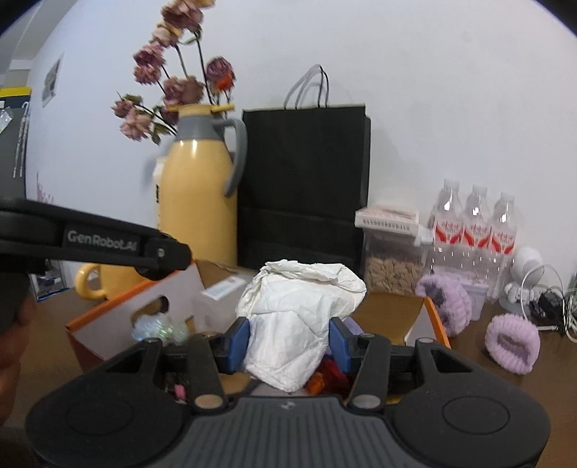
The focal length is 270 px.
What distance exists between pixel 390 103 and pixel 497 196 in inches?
11.41

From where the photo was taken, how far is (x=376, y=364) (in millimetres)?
75

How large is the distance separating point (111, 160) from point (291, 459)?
3.674 feet

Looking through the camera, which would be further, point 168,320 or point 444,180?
point 444,180

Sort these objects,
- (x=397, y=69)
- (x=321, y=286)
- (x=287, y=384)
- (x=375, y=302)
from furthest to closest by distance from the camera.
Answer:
(x=397, y=69) → (x=375, y=302) → (x=321, y=286) → (x=287, y=384)

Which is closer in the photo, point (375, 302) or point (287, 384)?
point (287, 384)

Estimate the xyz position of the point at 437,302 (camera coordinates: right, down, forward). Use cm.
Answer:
(21.0, 6.1, 33.6)

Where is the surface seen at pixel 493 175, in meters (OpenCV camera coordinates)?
(0.410, -0.168, 0.401)

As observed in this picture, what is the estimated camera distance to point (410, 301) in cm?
30.0

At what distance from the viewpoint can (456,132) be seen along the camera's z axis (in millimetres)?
410

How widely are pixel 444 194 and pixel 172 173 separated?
486 millimetres

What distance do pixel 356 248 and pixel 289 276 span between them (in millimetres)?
311

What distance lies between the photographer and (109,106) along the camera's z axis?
0.757 metres

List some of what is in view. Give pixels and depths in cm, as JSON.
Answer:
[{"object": "shiny wrapper", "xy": [158, 325], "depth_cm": 24.1}, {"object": "crumpled white cloth", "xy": [299, 306], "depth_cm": 13.9}]

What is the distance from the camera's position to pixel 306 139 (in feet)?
1.433

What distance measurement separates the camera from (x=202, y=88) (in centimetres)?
41.4

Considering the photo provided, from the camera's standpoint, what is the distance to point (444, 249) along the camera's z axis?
0.443 meters

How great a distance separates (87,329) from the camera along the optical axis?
19.8 centimetres
